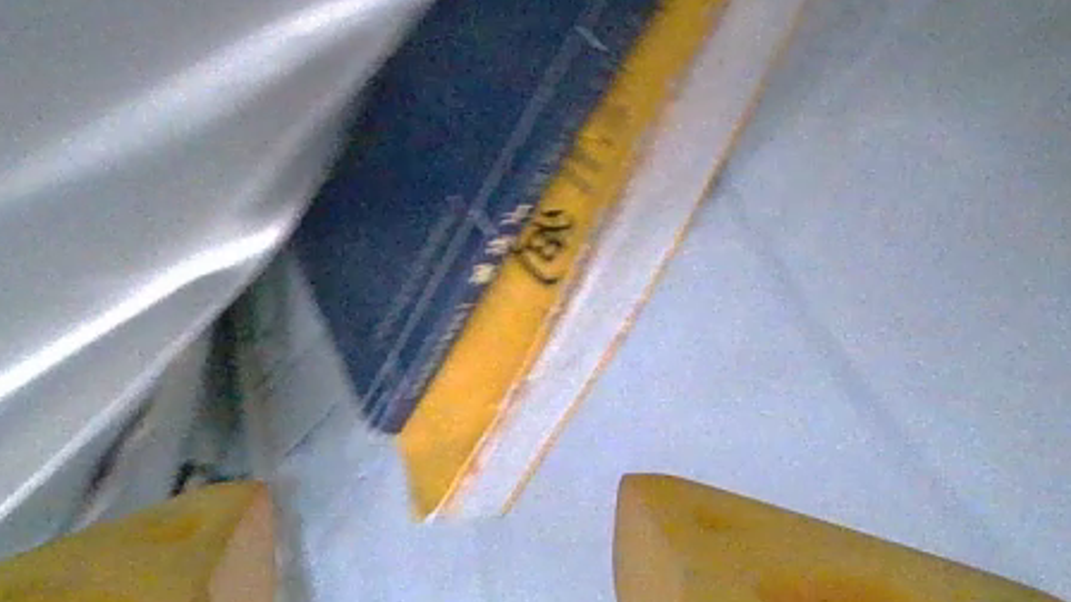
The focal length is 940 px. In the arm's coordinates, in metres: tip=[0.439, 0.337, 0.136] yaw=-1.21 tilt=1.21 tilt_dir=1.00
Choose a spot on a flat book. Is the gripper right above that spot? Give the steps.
Flat book: at (546, 75)
Where the gripper would land: (1000, 528)
Offset right in the image ≈ -0.054 m
Offset up in the image ≈ 0.096 m
Image right, in the arm's axes = (cos(yaw), sin(yaw)) = (cos(-1.21), sin(-1.21)) = (0.353, -0.936)
Image up, in the arm's axes = (-sin(yaw), cos(yaw)) = (0.936, 0.353)
Move = offset right × image right + offset up × image up = -0.054 × (0.353, -0.936) + 0.096 × (0.936, 0.353) = (0.071, 0.084) m
Goal = tip + move = (0.439, 0.337) + (0.071, 0.084) = (0.510, 0.421) m
Distance to move = √(0.071² + 0.084²) = 0.110 m
Lined up (within 0.02 m)? 0.110 ≥ 0.02, so no
